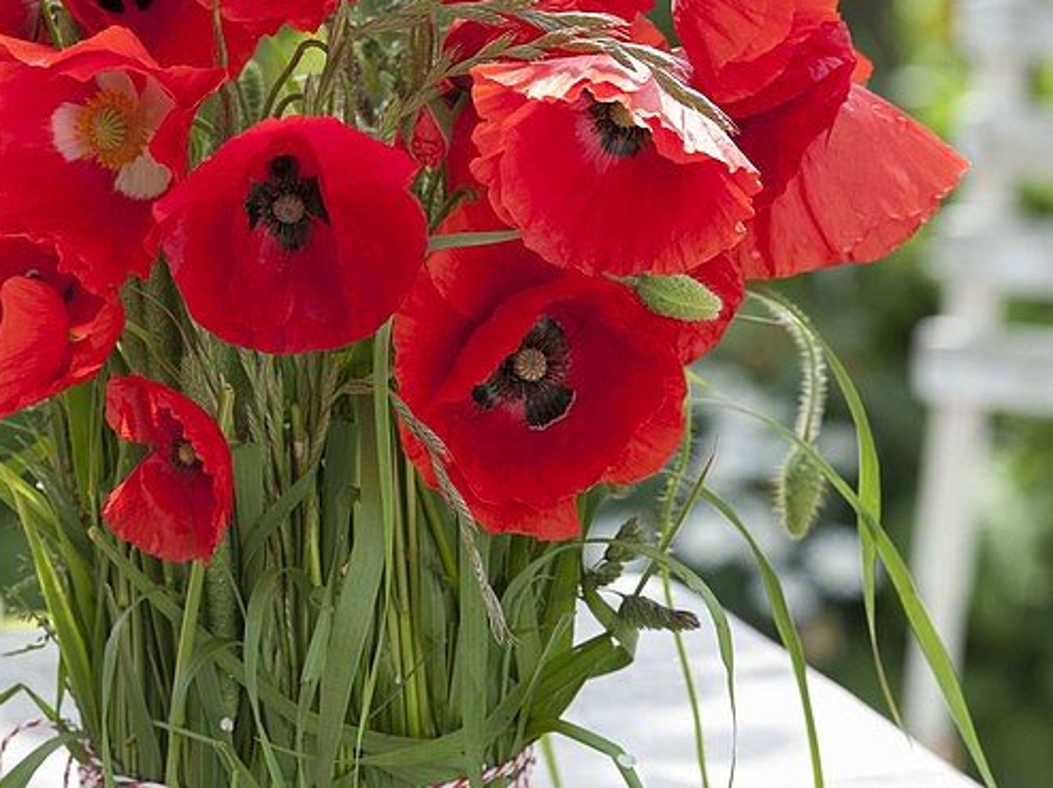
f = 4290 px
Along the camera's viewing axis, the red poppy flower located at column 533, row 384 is 101 cm out.
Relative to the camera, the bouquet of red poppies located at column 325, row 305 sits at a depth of 99 cm.
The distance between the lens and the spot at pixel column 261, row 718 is 106 cm.
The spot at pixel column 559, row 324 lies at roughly 102 cm from the camera.
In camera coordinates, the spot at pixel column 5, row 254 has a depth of 103 cm.
